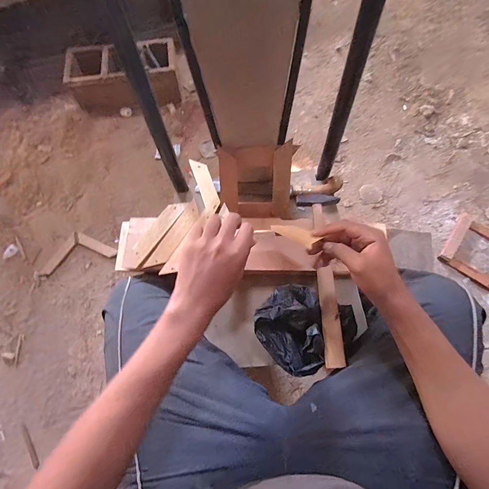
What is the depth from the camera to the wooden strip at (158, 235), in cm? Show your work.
Edge pixels: (183, 203), (133, 267)
True size across the view ≈ 16.9 cm
Size in pixels = sqrt((183 - 133)^2 + (267 - 203)^2) = 81 px
Focal length ≈ 290 px
Distance from the camera = focal length * true size / size in pixels = 290 * 16.9 / 81 = 60.5 cm
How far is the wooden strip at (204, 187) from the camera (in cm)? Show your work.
Edge pixels: (197, 161), (213, 213)
True size across the view ≈ 13.0 cm
Size in pixels = sqrt((213 - 197)^2 + (213 - 161)^2) = 54 px
Distance from the camera = focal length * true size / size in pixels = 290 * 13.0 / 54 = 69.8 cm
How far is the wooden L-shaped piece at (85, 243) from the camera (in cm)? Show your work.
Edge pixels: (37, 273), (117, 250)
True size across the view ≈ 31.2 cm
Size in pixels = sqrt((117 - 37)^2 + (273 - 250)^2) = 83 px
Distance from the camera = focal length * true size / size in pixels = 290 * 31.2 / 83 = 109.0 cm
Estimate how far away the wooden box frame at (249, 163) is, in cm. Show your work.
Edge pixels: (217, 149), (297, 149)
True size across the view ≈ 17.3 cm
Size in pixels = 297 - 217 = 80 px
Distance from the camera = focal length * true size / size in pixels = 290 * 17.3 / 80 = 62.7 cm
